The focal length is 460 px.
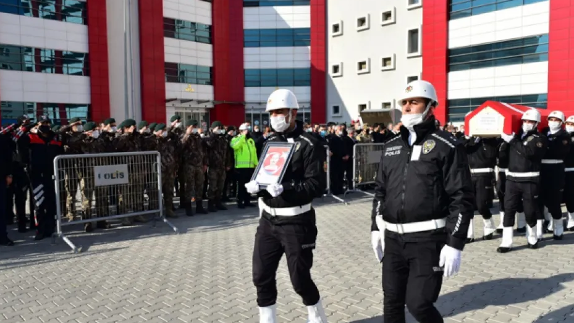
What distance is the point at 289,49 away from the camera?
123 feet

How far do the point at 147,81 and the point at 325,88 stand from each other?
1378 centimetres

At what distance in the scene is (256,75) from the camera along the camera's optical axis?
1483 inches

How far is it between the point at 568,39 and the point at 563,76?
6.36 ft

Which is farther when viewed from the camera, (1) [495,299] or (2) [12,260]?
(2) [12,260]

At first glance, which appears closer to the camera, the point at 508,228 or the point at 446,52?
the point at 508,228

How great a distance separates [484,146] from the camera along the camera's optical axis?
8116 mm

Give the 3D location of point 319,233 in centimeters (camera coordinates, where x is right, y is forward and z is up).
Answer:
(65, 914, -143)

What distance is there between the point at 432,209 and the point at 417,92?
92cm

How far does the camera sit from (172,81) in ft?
111

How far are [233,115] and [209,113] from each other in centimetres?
205

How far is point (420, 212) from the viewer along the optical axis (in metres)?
3.46

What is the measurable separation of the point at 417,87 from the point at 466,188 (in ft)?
2.90

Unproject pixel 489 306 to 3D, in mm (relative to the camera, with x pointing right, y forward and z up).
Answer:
(2238, 5108, -1609)

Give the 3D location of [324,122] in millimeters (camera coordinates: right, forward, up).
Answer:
(3002, 37556, 3149)

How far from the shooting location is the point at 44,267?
6.94 m

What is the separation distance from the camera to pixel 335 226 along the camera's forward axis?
31.9 feet

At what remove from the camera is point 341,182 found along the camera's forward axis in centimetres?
1466

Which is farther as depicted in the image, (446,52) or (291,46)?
(291,46)

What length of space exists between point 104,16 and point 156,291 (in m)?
28.3

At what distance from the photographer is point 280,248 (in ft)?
13.9

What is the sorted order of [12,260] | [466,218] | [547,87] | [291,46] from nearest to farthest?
[466,218], [12,260], [547,87], [291,46]

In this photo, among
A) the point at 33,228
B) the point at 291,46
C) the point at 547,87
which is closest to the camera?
the point at 33,228
